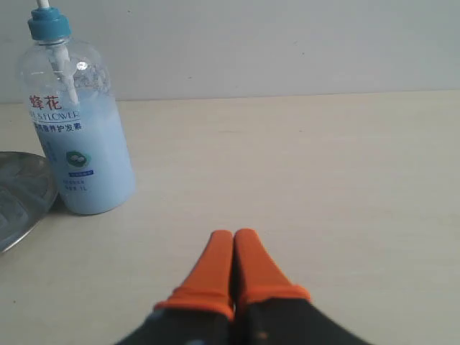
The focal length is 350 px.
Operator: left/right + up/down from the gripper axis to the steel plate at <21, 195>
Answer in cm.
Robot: Aligning the claw with the steel plate at <21, 195> in the gripper frame takes 25.7 cm to the left and 12.4 cm down.
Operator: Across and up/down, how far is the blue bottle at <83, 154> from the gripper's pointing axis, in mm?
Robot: Move the gripper 150 mm to the left and 50 mm down.
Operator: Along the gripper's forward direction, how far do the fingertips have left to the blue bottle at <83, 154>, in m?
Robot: Roughly 0.250 m ahead of the tips.
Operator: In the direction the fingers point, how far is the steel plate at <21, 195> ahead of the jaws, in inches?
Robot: About 12.1 in along the axis.
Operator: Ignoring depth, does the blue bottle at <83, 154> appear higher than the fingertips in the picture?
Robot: Yes.
